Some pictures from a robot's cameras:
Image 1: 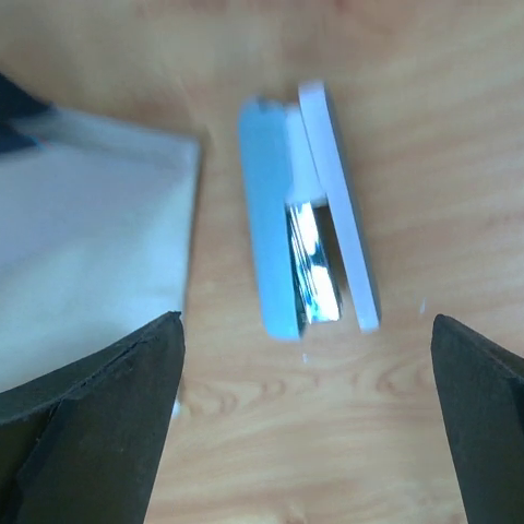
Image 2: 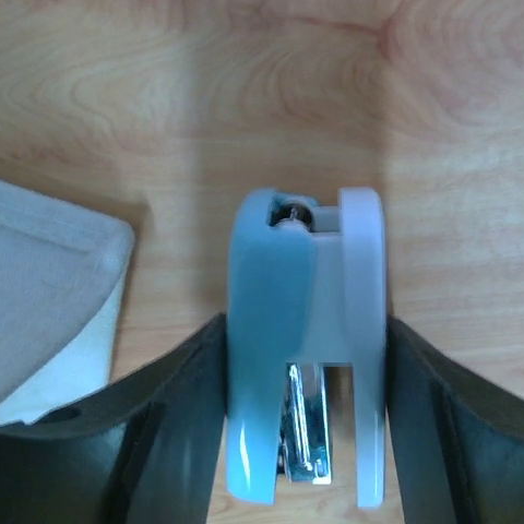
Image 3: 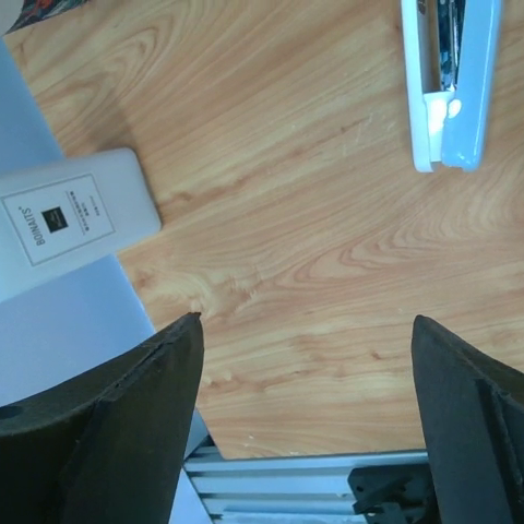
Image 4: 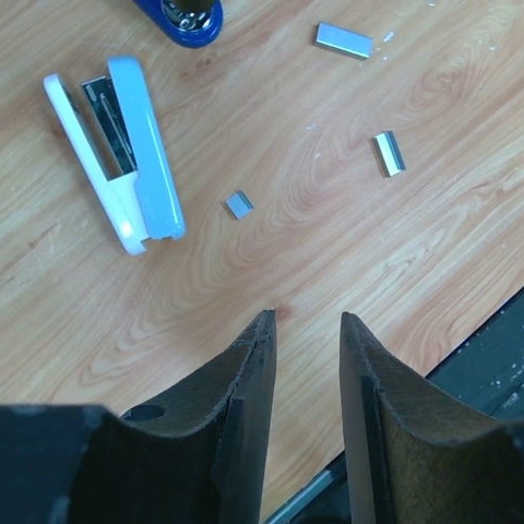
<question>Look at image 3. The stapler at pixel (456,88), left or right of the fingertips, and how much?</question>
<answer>right: 3.0 in</answer>
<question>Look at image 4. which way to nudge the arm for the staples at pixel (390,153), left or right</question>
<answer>right</answer>
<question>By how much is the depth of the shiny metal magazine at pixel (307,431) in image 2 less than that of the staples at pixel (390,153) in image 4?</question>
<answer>7.2 in</answer>
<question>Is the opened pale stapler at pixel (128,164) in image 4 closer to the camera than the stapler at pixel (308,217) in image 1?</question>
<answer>no</answer>
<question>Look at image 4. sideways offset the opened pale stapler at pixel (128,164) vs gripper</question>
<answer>left: 4.0 in</answer>
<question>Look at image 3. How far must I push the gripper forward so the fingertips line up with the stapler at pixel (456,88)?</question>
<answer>5.7 in</answer>
